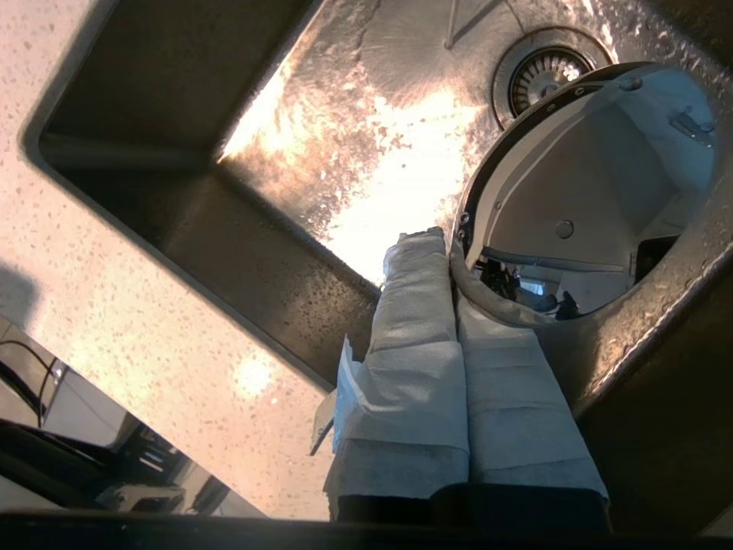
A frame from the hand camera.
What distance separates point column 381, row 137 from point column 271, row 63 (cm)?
13.1 centimetres or so.
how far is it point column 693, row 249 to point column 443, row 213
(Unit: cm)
24.5 centimetres or so.
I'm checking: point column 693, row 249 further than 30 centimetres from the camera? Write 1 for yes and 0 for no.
1
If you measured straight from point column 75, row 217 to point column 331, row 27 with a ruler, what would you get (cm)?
Around 29.6 centimetres, point to point.
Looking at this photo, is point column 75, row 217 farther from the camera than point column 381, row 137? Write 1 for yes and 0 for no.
0
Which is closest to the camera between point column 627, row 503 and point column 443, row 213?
That would be point column 627, row 503.
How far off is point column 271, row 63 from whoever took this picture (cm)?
Roughly 49.2 centimetres.
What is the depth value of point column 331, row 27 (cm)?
Somewhere near 48.3 centimetres.
